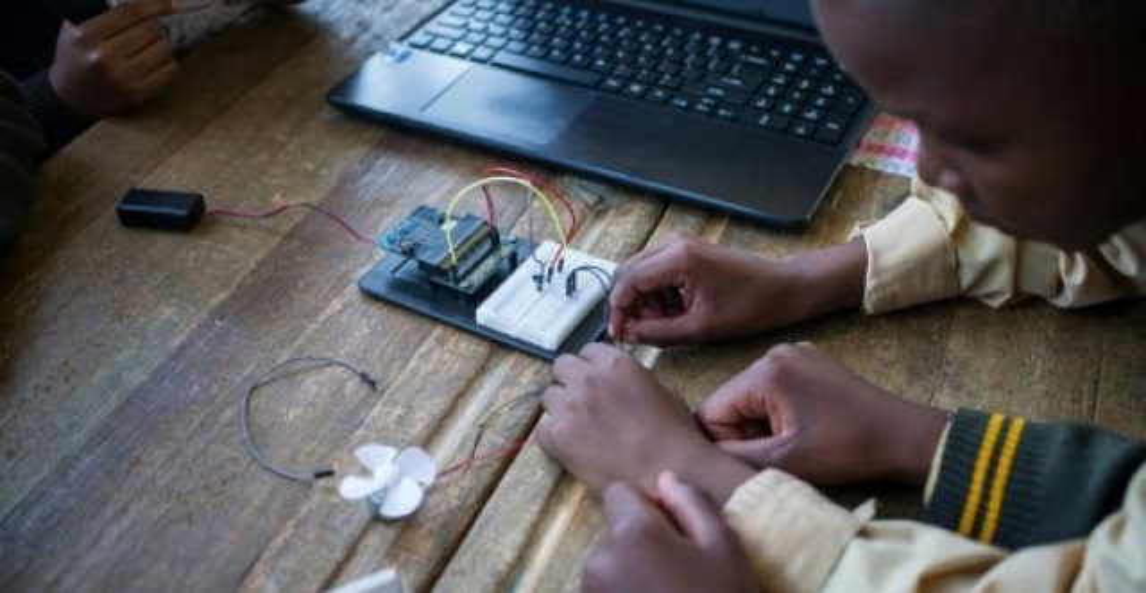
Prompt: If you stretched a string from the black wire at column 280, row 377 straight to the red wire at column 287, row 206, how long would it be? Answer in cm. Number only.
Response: 18.0

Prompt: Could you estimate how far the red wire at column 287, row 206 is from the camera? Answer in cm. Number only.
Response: 106.4

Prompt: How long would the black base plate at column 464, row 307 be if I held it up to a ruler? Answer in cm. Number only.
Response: 16.4

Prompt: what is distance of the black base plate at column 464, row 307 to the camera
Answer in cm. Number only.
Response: 96.8

